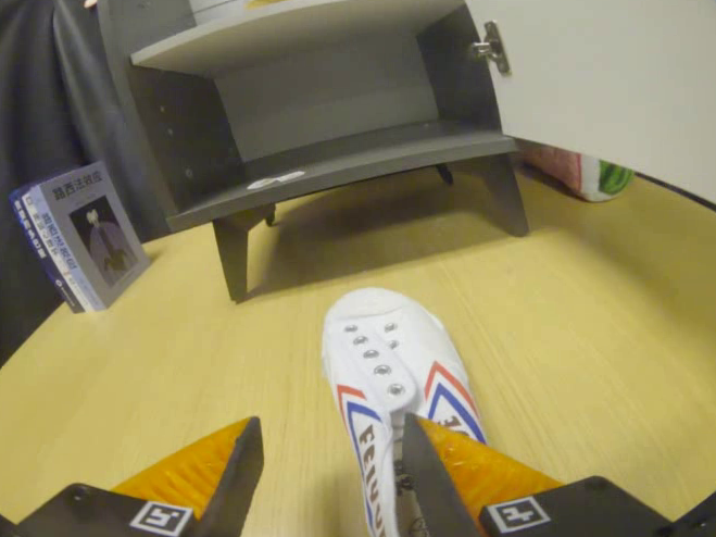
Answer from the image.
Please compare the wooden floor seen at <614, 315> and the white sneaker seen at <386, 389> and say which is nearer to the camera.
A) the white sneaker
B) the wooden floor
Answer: A
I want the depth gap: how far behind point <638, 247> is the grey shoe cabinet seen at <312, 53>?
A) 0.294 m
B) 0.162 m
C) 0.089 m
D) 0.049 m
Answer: B
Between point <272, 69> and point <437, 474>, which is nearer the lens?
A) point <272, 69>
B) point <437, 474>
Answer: B
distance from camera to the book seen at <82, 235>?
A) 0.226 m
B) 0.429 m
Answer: B
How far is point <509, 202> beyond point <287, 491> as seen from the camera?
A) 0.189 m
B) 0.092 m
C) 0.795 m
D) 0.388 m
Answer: A
